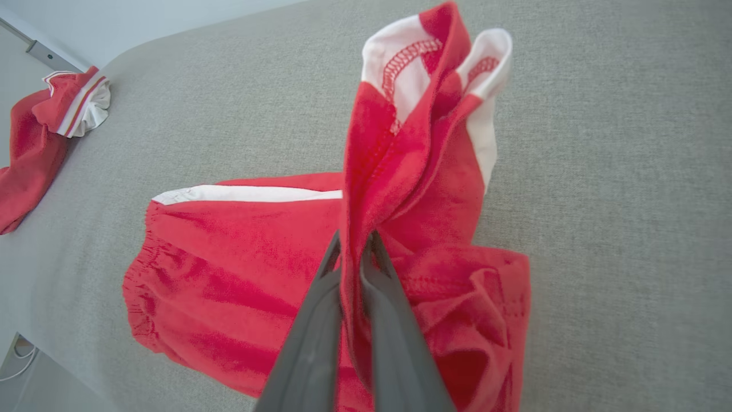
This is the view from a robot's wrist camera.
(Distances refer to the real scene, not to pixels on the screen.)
Prompt: How much is the distance from point (307,146) to point (549,222)?
Response: 16.7 centimetres

Prompt: please estimate depth for point (307,146)
Response: 21.5 centimetres

Prompt: What depth does the camera see point (463,217) at?
Response: 13.0 centimetres

Prompt: how far is it point (620,91) to point (463,217)
Response: 13.2 centimetres

Prompt: Of point (464,218) and point (620,91), which lies nearer to the camera?
Response: point (464,218)

Prompt: How far from the camera would you say point (175,249) is?
Response: 19.4 centimetres

Prompt: Work out how far point (549,222) is from the camera's viewpoint.
Response: 14.8 centimetres

